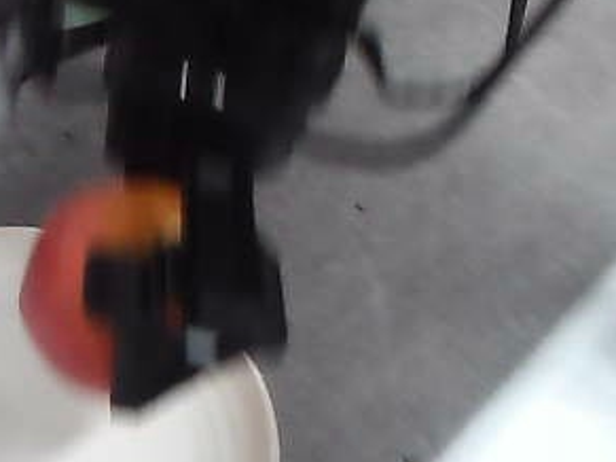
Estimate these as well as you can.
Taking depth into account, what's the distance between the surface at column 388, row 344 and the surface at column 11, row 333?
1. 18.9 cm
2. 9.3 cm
1

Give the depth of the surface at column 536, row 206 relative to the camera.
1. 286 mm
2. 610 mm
2

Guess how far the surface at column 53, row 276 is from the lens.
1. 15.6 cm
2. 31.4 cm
2

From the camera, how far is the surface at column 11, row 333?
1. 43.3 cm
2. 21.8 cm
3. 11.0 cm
1

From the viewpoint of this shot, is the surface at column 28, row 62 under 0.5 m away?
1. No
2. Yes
2

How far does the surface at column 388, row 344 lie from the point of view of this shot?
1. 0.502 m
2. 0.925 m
1

